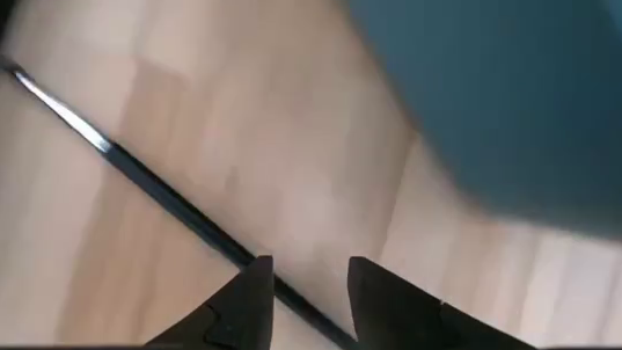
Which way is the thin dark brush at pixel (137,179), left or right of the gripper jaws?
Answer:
left
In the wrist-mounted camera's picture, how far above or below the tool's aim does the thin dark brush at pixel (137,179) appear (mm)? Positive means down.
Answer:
-26
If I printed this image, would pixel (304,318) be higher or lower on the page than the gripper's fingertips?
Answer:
lower
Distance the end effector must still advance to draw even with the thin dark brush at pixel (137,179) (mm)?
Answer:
12
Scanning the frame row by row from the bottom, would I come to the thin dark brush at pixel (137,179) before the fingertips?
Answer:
no
